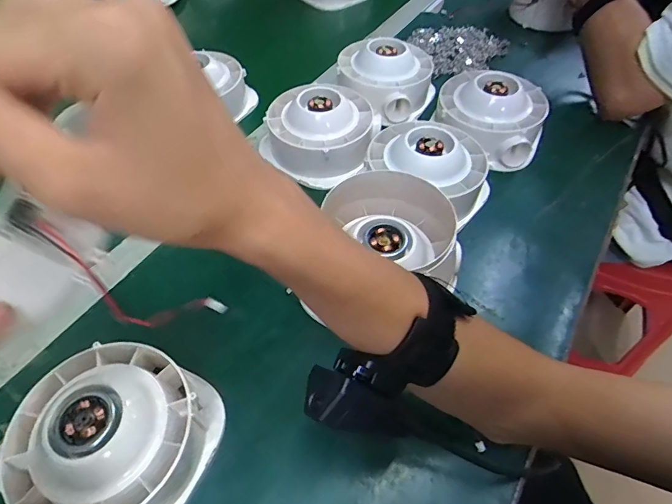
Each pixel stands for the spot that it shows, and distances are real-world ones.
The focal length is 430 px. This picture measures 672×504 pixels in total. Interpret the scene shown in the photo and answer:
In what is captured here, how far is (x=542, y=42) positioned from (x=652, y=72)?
26.8 centimetres

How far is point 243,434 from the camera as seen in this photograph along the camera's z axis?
341 mm

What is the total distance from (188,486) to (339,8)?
799 millimetres

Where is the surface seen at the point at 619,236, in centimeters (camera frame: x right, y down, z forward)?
(46.2, -2.6, 71.1)

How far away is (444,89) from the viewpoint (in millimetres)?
553

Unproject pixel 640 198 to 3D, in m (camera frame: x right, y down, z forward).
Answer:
(0.467, -0.082, 0.671)

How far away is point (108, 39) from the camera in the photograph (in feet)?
0.399

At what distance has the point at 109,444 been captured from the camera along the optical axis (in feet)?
0.950

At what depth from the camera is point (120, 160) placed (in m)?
0.136

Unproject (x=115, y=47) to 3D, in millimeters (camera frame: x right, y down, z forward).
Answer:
(-65, -60, 123)

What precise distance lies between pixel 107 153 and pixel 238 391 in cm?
27.6

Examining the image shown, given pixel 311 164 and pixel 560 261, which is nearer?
pixel 560 261

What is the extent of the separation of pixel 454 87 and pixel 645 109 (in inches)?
9.37

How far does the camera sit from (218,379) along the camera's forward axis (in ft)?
1.215

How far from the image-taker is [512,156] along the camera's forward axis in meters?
0.514

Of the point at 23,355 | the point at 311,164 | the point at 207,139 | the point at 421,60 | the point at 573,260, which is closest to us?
the point at 207,139

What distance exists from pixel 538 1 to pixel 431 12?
0.567ft

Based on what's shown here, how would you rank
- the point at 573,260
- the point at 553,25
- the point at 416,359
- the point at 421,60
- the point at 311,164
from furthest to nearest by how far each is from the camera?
the point at 553,25
the point at 421,60
the point at 311,164
the point at 573,260
the point at 416,359

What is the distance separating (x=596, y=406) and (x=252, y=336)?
0.266 metres

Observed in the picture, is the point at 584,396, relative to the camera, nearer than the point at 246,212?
No

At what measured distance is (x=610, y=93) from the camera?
0.544 m

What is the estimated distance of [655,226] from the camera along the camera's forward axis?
69.1 cm

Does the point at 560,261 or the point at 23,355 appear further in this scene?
the point at 560,261
